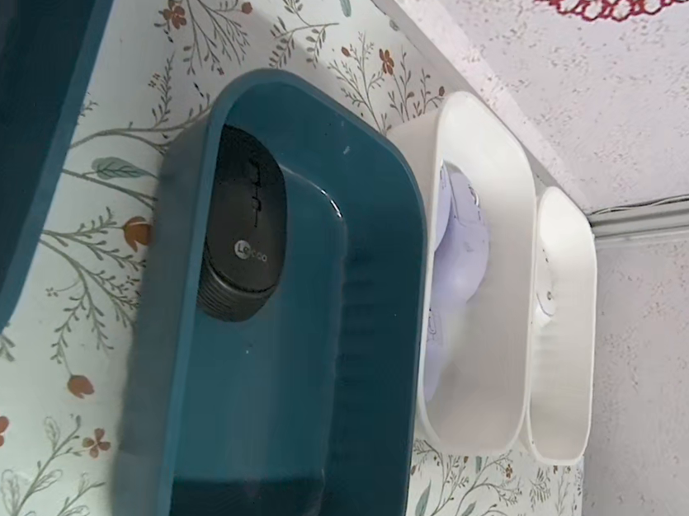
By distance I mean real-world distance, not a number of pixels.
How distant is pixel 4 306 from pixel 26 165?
49 mm

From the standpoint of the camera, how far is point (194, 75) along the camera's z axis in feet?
1.051

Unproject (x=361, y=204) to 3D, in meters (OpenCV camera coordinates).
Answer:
(0.012, -0.032, 0.377)

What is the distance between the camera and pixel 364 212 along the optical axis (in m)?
0.379

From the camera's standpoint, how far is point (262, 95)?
11.52 inches

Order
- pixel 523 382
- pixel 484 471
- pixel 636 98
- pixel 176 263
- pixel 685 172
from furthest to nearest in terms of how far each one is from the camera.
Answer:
pixel 685 172
pixel 636 98
pixel 484 471
pixel 523 382
pixel 176 263

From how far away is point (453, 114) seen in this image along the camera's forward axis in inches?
16.79

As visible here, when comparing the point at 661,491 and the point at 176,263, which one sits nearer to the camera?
the point at 176,263

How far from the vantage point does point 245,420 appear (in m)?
0.315

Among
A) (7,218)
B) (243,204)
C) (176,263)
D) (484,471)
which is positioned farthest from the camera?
(484,471)

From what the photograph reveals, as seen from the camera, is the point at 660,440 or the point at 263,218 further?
the point at 660,440

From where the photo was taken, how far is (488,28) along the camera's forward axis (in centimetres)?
53.4

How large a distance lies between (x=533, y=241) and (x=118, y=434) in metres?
0.362

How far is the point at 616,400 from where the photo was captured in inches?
30.25

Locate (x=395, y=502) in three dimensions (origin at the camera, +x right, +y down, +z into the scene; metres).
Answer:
(0.031, 0.140, 0.320)

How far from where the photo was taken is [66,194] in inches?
10.38

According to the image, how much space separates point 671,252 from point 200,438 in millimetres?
736

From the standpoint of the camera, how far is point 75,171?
268 mm

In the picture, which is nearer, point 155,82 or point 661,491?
point 155,82

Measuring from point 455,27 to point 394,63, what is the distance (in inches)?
4.45

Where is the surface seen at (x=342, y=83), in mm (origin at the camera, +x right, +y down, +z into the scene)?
(0, -113, 408)

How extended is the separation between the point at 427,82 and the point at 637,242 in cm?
50.2

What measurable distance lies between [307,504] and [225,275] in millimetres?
152
